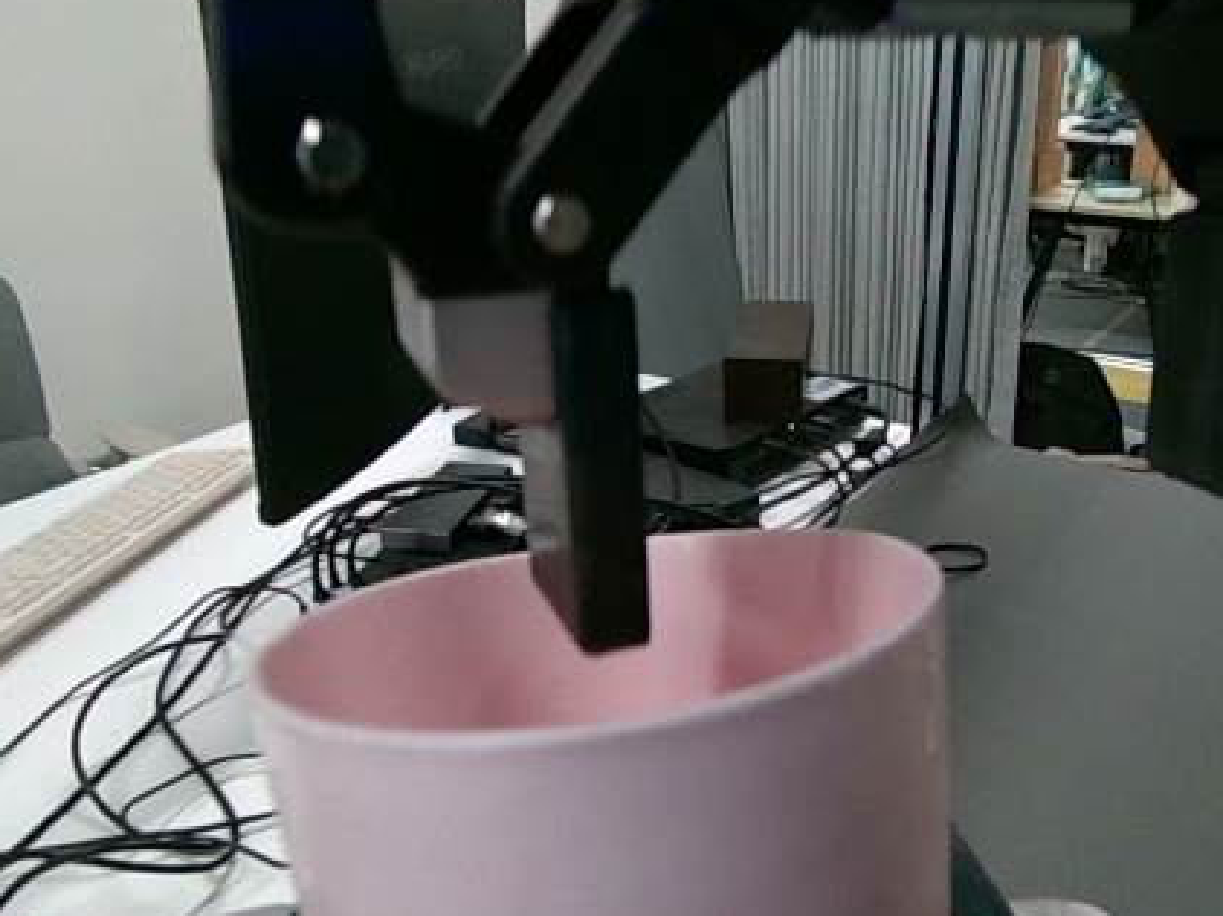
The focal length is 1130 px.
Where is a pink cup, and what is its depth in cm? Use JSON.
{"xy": [624, 894], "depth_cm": 8.0}
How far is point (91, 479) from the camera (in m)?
1.158
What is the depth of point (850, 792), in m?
0.088
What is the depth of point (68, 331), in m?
2.202
